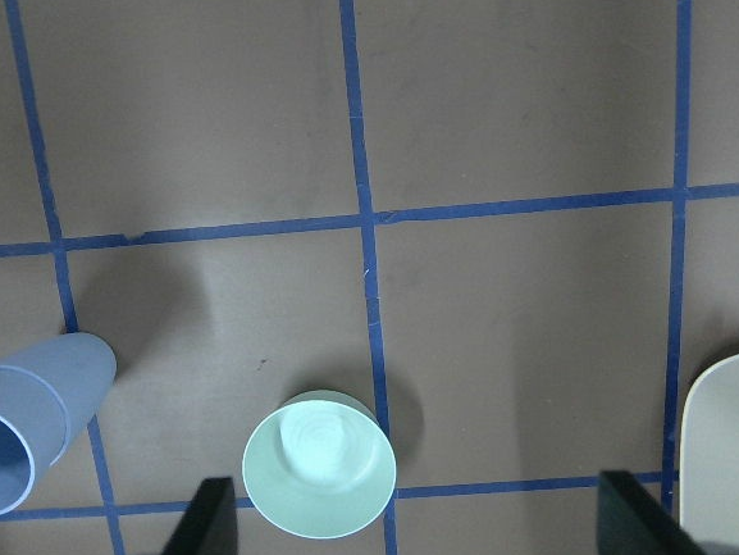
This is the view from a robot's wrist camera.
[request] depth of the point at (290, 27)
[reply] 0.422 metres
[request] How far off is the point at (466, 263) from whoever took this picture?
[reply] 0.460 metres
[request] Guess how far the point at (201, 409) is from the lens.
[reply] 0.496 metres
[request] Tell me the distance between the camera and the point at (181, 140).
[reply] 0.443 metres
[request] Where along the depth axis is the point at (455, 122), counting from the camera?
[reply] 0.435 metres
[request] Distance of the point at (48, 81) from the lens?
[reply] 0.435 metres
